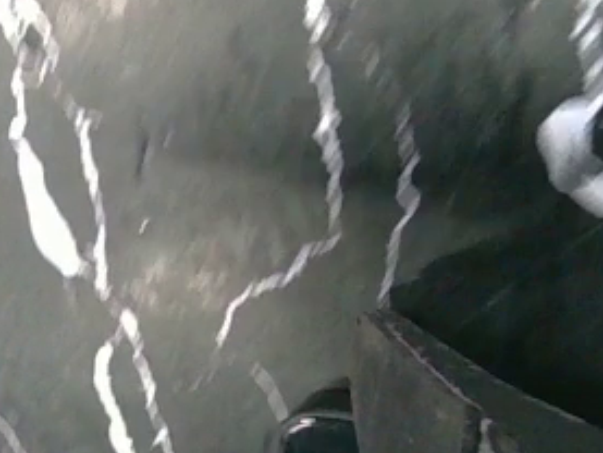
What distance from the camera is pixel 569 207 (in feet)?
0.443

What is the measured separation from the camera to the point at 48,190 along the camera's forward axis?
0.576ft

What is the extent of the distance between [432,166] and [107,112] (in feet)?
0.191

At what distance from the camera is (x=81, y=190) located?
0.172m

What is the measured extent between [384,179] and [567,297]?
0.101ft

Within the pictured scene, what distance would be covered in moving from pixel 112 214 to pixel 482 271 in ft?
0.221

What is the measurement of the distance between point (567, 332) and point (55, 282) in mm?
96

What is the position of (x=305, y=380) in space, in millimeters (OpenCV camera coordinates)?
(0, 26, 165)

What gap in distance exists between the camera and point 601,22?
0.125 metres

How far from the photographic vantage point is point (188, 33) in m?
0.151

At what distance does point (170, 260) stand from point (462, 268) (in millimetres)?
53

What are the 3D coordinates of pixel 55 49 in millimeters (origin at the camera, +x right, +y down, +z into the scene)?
(-44, -32, 164)

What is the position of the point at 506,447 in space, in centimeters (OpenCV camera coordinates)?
(1.9, 2.1, 9.1)

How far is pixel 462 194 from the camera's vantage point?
0.462ft

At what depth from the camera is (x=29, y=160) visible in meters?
0.175

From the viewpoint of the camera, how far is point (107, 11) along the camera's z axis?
6.15 inches

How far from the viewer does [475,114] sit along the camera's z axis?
0.446 ft

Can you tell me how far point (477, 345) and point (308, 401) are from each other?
1.32 inches
